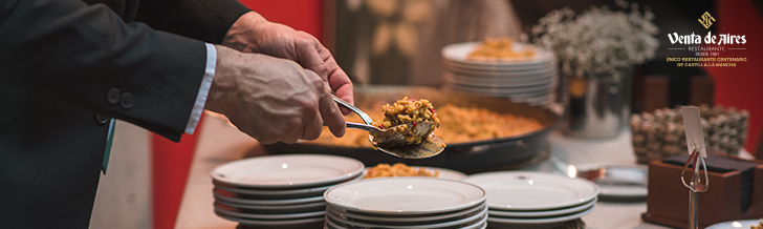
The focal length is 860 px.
the white ceramic plate located at (x=405, y=194) distance from lens (inches) = 45.7
the white label card camera distance (inches) = 42.1
depth separation the white shirt cuff located at (x=202, y=89) to the large metal pan located at (x=454, y=151) (inches) = 19.7
depth of the point at (x=508, y=180) (inches) = 50.6
the metal serving spoon located at (x=395, y=137) depth value (inches) = 44.2
the point at (x=26, y=159) or the point at (x=253, y=32) farther away = point at (x=253, y=32)
the large metal pan located at (x=454, y=151) → the metal serving spoon located at (x=395, y=137) length (inches) = 13.7
